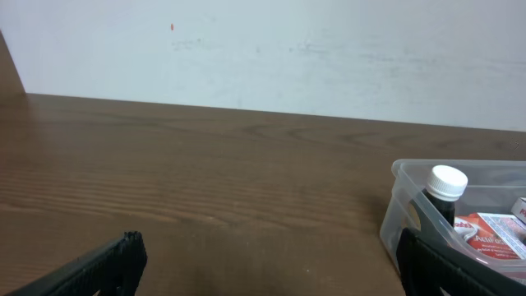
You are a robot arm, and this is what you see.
How far does the round white cap at pixel (446, 184) lie from the point of view of this shot? Report lengths in inches.
9.4 inches
Robot, how far forward along the tool axis is the container at pixel (496, 188) from your fingertips? Report lengths in inches.
8.0 inches
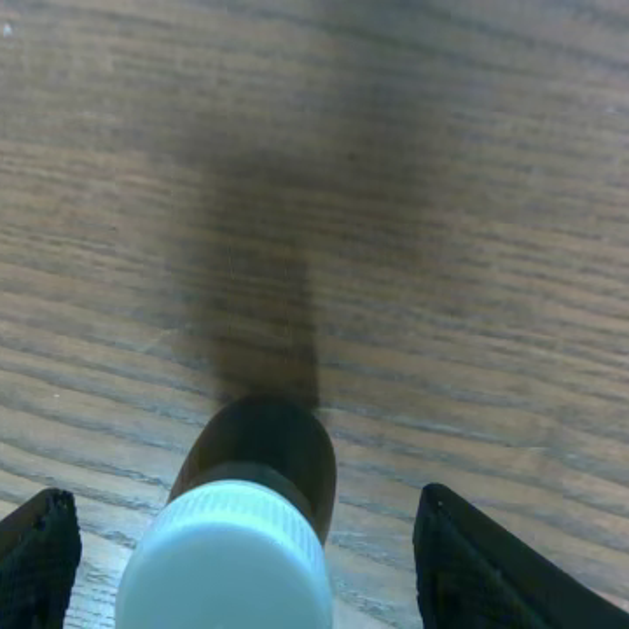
How far does the round white cap at pixel (224, 568) lie from the point of view of this shot? Report lengths in inches.
2.9 inches
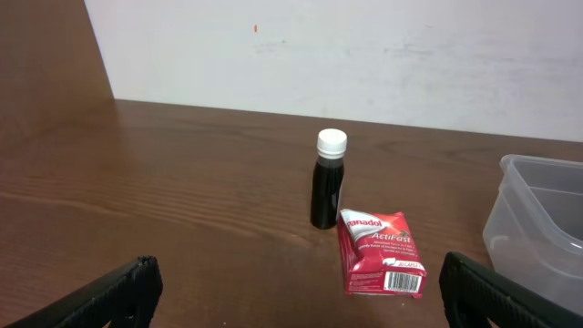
How far does the white cap at pixel (331, 136) lie from the point of view of this shot? Report lengths in inches.
11.9 inches
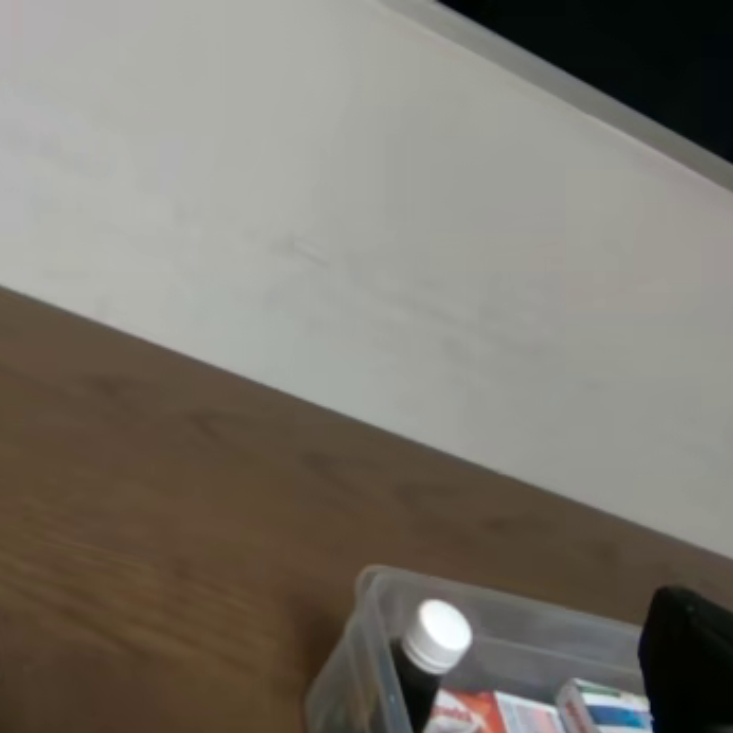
How far does the container at pixel (545, 645) lie from the point of view of this shot? Report lengths in inches.
17.1 inches
